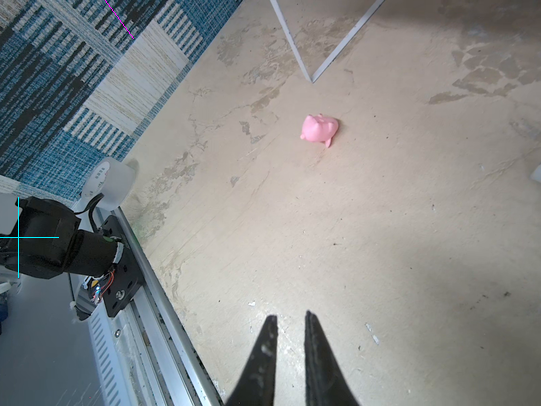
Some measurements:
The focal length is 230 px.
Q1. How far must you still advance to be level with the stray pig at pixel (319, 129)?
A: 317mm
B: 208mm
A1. B: 208mm

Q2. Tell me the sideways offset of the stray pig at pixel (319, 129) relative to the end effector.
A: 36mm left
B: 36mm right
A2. B: 36mm right

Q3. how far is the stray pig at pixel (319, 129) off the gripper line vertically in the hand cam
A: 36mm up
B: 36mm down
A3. A: 36mm up

